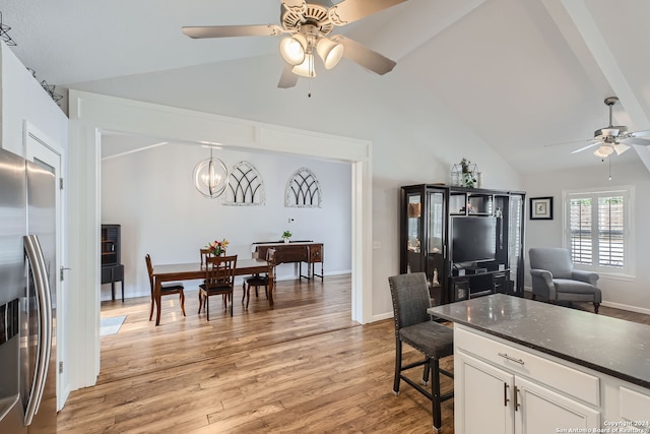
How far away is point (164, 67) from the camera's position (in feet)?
9.43

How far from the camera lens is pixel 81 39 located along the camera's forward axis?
2.03 meters

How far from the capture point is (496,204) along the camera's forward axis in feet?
16.9

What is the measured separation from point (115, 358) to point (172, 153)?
399cm

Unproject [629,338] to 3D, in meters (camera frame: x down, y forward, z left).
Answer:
(0.60, 1.46, -1.51)

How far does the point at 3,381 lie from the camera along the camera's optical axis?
1.01 meters

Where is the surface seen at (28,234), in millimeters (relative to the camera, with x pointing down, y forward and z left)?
(70, 1195, 1202)

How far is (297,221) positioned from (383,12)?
16.0 ft

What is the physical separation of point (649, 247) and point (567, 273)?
1.13 meters

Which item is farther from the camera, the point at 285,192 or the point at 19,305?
the point at 285,192

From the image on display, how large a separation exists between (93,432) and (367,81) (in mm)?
4597

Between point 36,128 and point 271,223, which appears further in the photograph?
point 271,223

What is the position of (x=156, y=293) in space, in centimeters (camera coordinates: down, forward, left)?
(105, 405, 231)

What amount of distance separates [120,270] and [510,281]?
22.1ft

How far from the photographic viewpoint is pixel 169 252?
588 centimetres

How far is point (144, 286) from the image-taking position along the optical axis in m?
5.58

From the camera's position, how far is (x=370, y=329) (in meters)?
3.90

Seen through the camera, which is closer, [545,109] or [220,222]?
[545,109]

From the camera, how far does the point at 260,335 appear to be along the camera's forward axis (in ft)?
12.1

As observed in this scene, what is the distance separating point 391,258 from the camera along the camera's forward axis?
14.3 ft

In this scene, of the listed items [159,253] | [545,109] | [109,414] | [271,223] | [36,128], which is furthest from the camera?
[271,223]

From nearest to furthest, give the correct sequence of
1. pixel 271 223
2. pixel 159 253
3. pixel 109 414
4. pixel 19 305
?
pixel 19 305 < pixel 109 414 < pixel 159 253 < pixel 271 223

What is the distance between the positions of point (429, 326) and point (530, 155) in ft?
15.1
